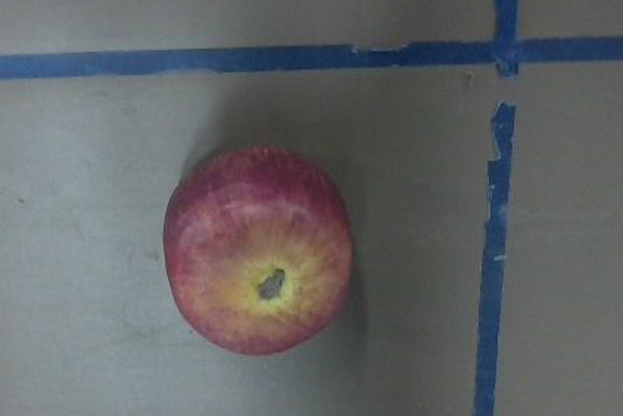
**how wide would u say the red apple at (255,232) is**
6.7 cm

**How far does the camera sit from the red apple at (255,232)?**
23.5 cm

